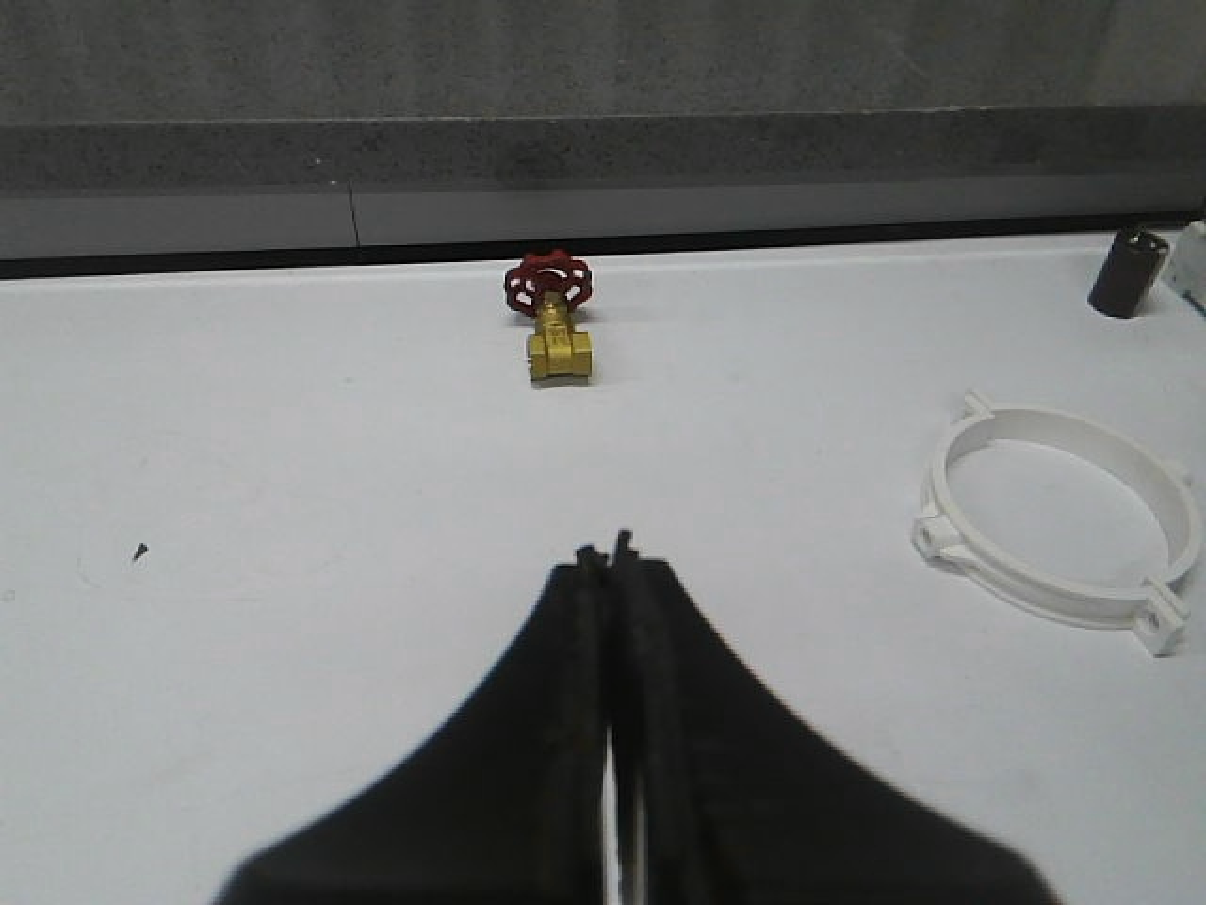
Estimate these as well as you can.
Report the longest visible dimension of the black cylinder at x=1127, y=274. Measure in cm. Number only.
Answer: 5.1
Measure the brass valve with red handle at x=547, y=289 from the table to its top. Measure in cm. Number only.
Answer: 4.2
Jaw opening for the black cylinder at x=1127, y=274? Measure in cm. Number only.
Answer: 3.0
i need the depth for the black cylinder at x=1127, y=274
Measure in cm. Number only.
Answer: 56.1
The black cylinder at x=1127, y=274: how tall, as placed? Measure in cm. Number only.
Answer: 5.1
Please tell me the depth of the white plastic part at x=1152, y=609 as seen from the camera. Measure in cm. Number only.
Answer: 39.1
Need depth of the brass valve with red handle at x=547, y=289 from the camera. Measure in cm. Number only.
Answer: 53.2
